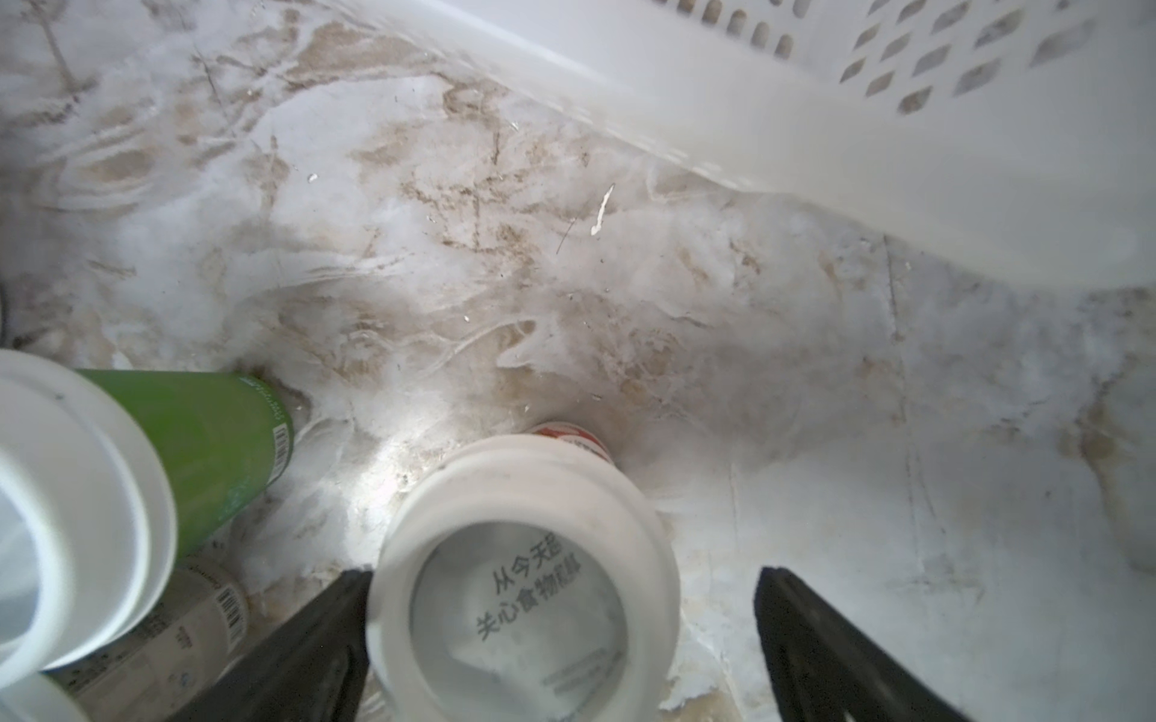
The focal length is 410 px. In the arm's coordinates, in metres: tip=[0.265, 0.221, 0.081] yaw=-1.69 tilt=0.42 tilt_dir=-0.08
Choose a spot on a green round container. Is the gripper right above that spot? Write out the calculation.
Green round container: at (214, 422)
Spot straight below the gripper: (574, 486)
Gap right in the picture ~ -0.111 m
Gap up in the picture ~ 0.031 m
Picture right, in the arm's axes = (cos(yaw), sin(yaw)) = (cos(-1.69), sin(-1.69)) = (-0.119, -0.993)
Picture up, in the arm's axes = (-sin(yaw), cos(yaw)) = (0.993, -0.119)
Move = gap right * picture right + gap up * picture up = -0.111 * (-0.119, -0.993) + 0.031 * (0.993, -0.119) = (0.044, 0.107) m
New position = tip + move = (0.265, 0.221) + (0.044, 0.107) = (0.309, 0.328) m
Length of the move = sqrt(0.044**2 + 0.107**2) = 0.116 m
Lined up (within 0.02 m)? 0.116 >= 0.02, so no
